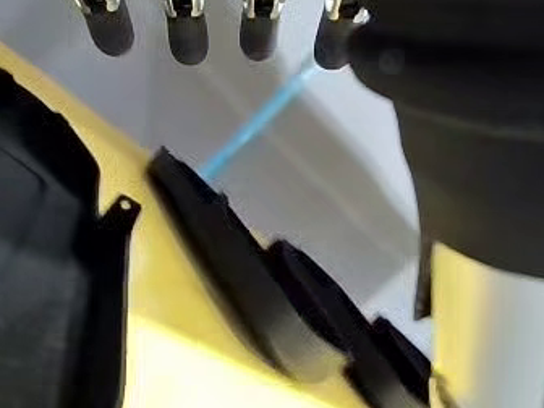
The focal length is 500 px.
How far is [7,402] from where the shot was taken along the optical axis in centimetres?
16.7

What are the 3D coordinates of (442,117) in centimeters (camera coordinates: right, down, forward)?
(2.0, -1.1, 6.4)

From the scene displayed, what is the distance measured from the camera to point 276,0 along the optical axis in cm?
17.6

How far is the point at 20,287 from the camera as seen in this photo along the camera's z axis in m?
0.21

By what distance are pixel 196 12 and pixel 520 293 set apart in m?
0.15

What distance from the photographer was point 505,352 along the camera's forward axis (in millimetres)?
73

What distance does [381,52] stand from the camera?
67mm

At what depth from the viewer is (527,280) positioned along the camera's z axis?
6.7 cm

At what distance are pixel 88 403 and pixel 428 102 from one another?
0.595 feet

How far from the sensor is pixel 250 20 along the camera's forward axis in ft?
0.61

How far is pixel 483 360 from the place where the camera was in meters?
0.07

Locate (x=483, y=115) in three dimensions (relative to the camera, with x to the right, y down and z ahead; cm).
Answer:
(2.3, -1.0, 6.0)

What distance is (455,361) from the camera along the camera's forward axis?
0.261ft

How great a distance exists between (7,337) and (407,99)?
18.1 centimetres

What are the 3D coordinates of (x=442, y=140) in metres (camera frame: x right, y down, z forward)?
(0.021, -0.008, 0.066)
